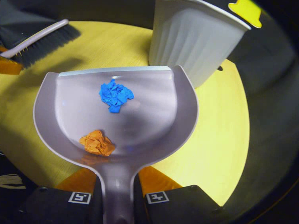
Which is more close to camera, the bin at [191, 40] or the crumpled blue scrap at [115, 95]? The crumpled blue scrap is nearer the lens.
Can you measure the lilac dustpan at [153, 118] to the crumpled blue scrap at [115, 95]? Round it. Estimated: 6 cm.
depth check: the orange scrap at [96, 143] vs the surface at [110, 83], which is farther That would be the surface at [110, 83].
